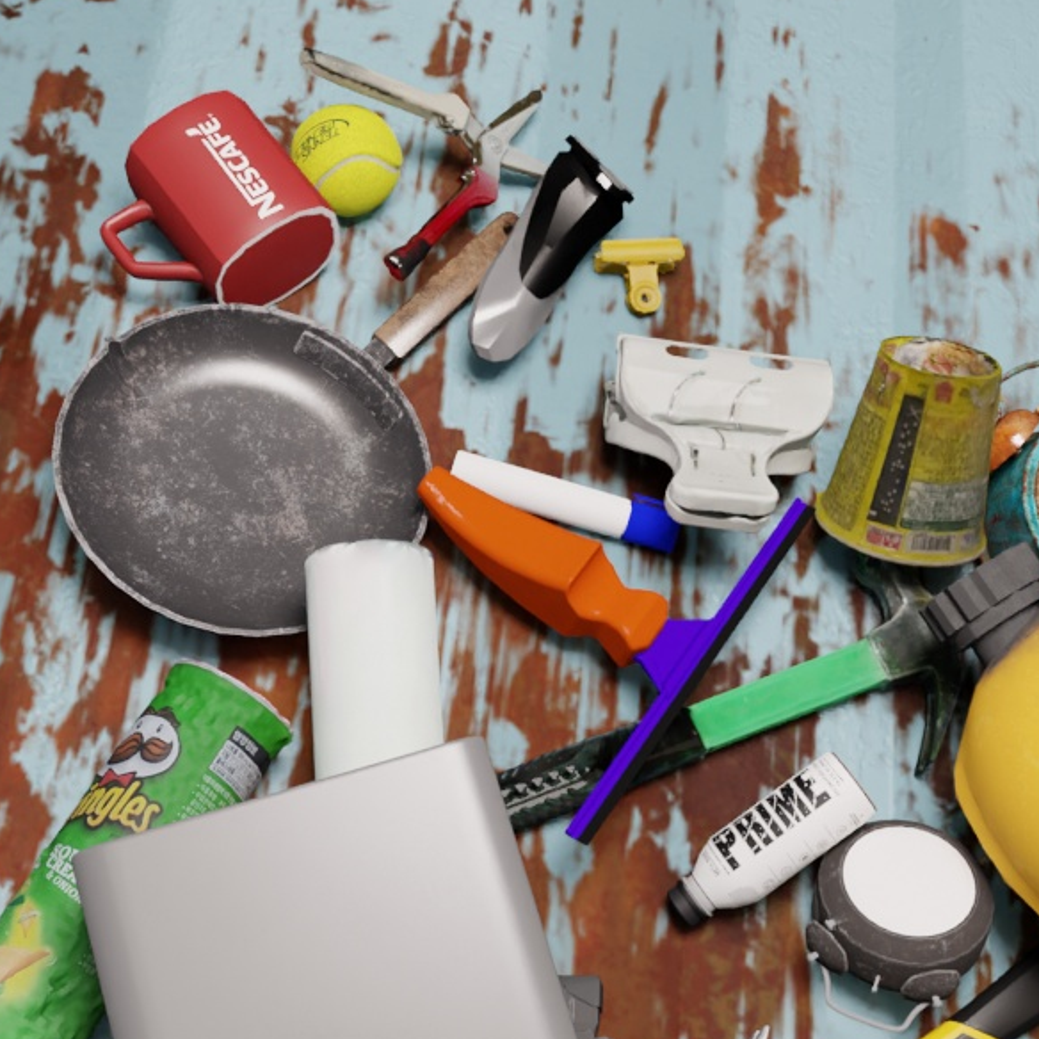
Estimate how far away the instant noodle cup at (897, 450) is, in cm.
91.6
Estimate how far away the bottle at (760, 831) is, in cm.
85.2
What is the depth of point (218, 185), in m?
0.91
